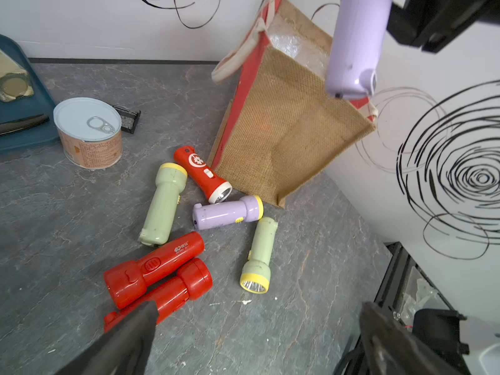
After going 0.4m forward, am I still short of the blue tray at (x=8, y=142)?
=> No
Please give the three-axis offset from the jaws to the tote bag at (x=284, y=130). Round it.
=> Right: 0.05m, up: 0.01m, forward: 0.29m
In which lateral direction, left or right, does the blue tray at (x=8, y=142) sit relative to the gripper?
=> Left
